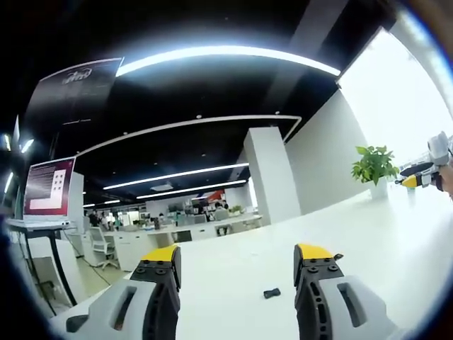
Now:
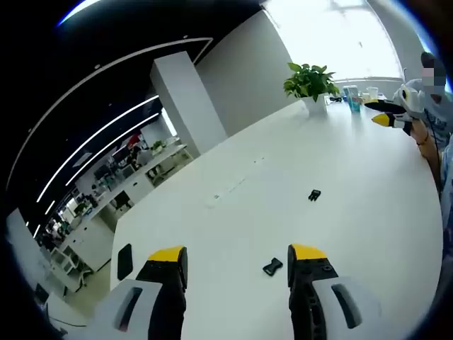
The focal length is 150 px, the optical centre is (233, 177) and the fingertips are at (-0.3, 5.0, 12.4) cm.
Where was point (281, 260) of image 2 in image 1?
[280, 290]
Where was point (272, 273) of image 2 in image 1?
[269, 297]
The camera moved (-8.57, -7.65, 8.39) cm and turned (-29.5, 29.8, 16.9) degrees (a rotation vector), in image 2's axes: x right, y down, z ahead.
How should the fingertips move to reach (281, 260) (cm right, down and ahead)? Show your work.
Same point in image 1: (280, 290)
Lens distortion: too large to triangulate
Depth by eye ≈ 20.8 cm
Right of the camera ≈ 7.7 cm
Down from the camera ≈ 13.3 cm
Offset = (right, down, depth) - fingertips = (7.7, 13.3, 20.8) - (-0.3, 5.0, 12.4) = (8.0, 8.3, 8.4) cm
Between the fingers? no
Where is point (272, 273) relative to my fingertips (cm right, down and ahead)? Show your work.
Same point in image 1: (269, 297)
Lens distortion: too large to triangulate
Depth by eye ≈ 19.3 cm
Right of the camera ≈ 5.9 cm
Down from the camera ≈ 14.7 cm
Offset = (right, down, depth) - fingertips = (5.9, 14.7, 19.3) - (-0.3, 5.0, 12.4) = (6.2, 9.7, 6.9) cm
Between the fingers? no
